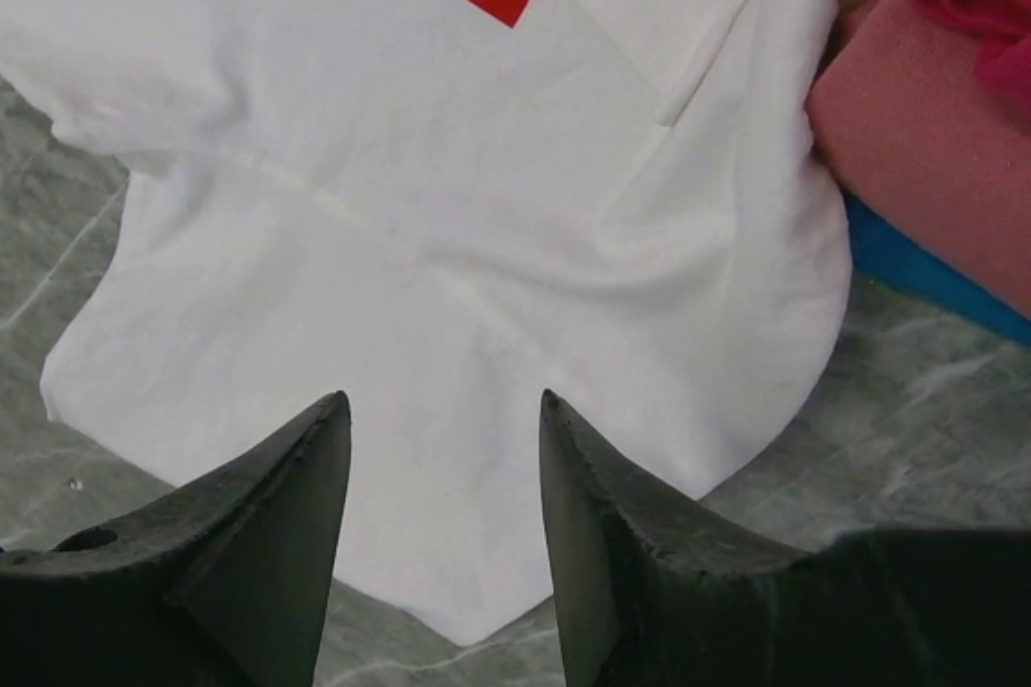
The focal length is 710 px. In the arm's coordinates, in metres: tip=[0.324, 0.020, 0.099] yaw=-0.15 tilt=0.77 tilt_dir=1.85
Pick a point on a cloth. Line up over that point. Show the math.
Cloth: at (422, 205)
Spot straight below the gripper: (556, 333)
Error right in the image ~ -0.047 m
Error up in the image ~ 0.040 m
Image right, in the arm's axes = (cos(yaw), sin(yaw)) = (cos(-0.15), sin(-0.15)) = (0.989, -0.149)
Image up, in the arm's axes = (-sin(yaw), cos(yaw)) = (0.149, 0.989)
Move = error right * image right + error up * image up = -0.047 * (0.989, -0.149) + 0.040 * (0.149, 0.989) = (-0.041, 0.047) m
Target = tip + move = (0.324, 0.020) + (-0.041, 0.047) = (0.283, 0.067) m
Distance to move = sqrt((-0.041)**2 + 0.047**2) = 0.062 m
Already lined up (within 0.02 m)? 0.062 >= 0.02, so no
